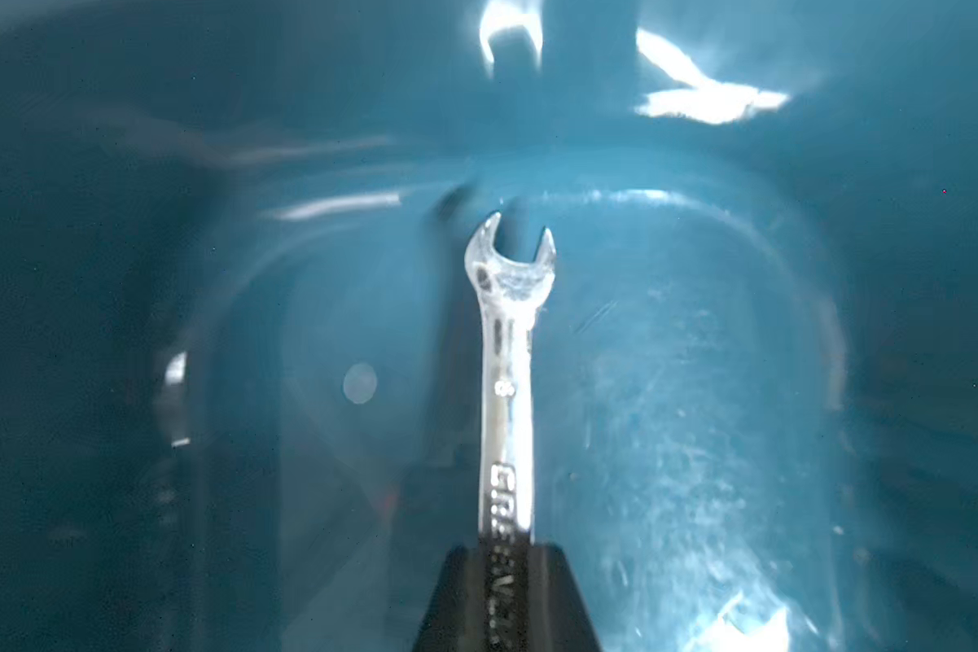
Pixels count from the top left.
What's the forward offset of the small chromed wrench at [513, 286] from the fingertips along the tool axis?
about 1.1 inches
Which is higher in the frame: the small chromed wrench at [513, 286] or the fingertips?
the small chromed wrench at [513, 286]
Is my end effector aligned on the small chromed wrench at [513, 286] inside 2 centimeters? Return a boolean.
false
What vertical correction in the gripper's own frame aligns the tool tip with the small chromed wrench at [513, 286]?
up: 1.4 inches
